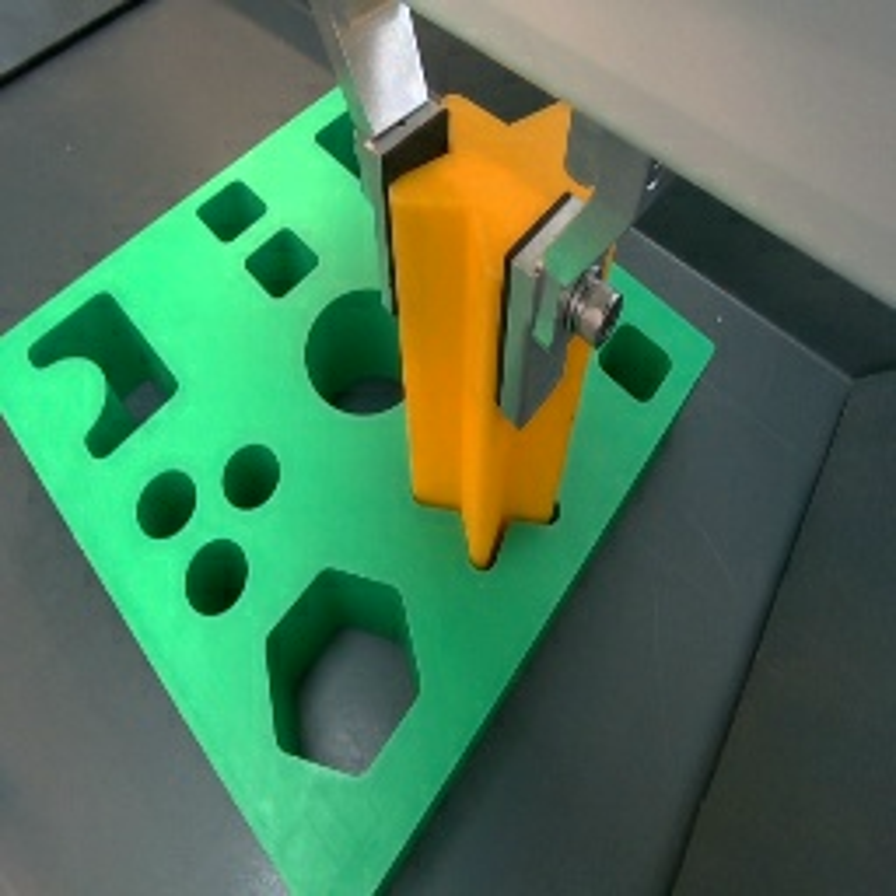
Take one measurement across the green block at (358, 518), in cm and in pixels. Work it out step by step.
Real span ≈ 24.2 cm
Opposite edges: (37, 316), (541, 633)
Span in pixels = √((541 - 37)² + (633 - 316)²) = 595 px
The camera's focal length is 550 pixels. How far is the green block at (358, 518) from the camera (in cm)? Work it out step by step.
Depth = focal length · real span / span in pixels = 550 · 24.2 / 595 = 22.4 cm
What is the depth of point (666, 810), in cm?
21.9
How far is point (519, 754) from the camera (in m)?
0.23
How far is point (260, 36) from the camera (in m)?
0.42
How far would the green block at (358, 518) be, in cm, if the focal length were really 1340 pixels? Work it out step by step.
Depth = focal length · real span / span in pixels = 1340 · 24.2 / 595 = 54.5 cm
